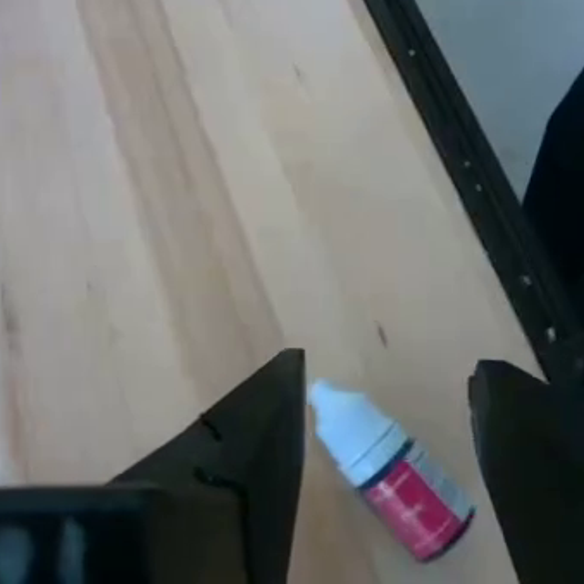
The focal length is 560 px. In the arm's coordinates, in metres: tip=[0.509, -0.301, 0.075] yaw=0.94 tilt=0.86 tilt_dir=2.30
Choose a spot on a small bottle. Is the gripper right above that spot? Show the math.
Small bottle: at (417, 500)
Spot straight below the gripper: (353, 418)
Error right in the image ≈ 0.014 m
Error up in the image ≈ -0.019 m
Image right, in the arm's axes = (cos(yaw), sin(yaw)) = (cos(0.94), sin(0.94)) = (0.590, 0.808)
Image up, in the arm's axes = (-sin(yaw), cos(yaw)) = (-0.808, 0.590)
Move = error right * image right + error up * image up = 0.014 * (0.590, 0.808) + (-0.019) * (-0.808, 0.590) = (0.024, 0.000) m
Goal = tip + move = (0.509, -0.301) + (0.024, 0.000) = (0.533, -0.301) m
Length of the move = sqrt(0.024^2 + 0.000^2) = 0.024 m
Lined up (within 0.02 m)? 0.024 >= 0.02, so no
